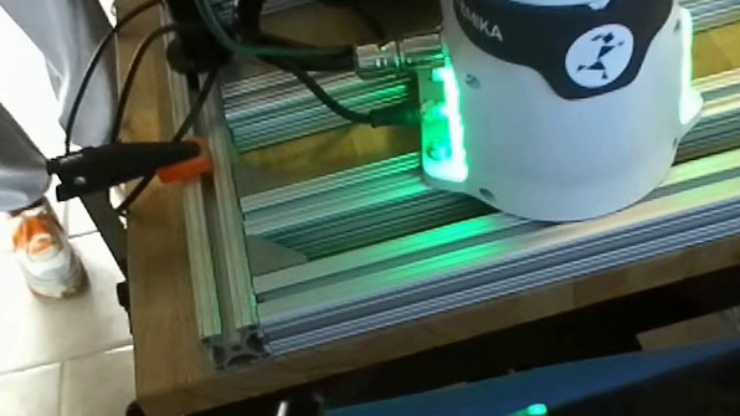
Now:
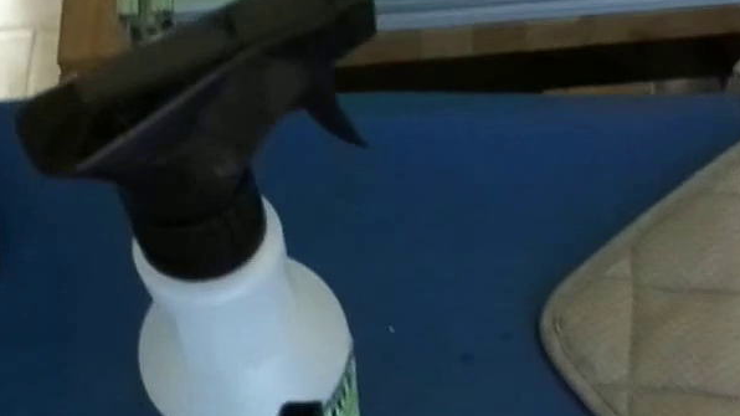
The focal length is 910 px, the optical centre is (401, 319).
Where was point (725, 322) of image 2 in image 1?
out of view
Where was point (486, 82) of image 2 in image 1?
[583, 333]
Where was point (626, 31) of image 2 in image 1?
[729, 256]
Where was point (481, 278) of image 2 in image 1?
out of view
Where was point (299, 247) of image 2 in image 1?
out of view
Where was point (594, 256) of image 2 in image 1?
out of view
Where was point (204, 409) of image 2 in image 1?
out of view
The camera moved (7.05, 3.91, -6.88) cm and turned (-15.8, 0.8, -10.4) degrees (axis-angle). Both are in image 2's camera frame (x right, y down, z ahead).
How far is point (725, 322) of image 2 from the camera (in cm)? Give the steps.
Same point in image 1: out of view, so can't triangulate
Depth ≈ 43.0 cm
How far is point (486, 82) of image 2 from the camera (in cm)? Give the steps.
Same point in image 1: (583, 333)
Lens distortion: small
Corrected for the turn = (583, 333) rotated by (15.8, -0.8, 10.4) degrees = (593, 111)
Disparity in x = 593 - 486 = 107 px
Pixels from centre = 593 - 401 = 192 px
Depth = (focal length · move right - pixels from centre · move ahead) / disparity = (910 · 7.05 - 192 · (-6.88)) / 107 = (6415.5 - (-1320.96)) / 107 = 7736.46 / 107 = 72.3 cm
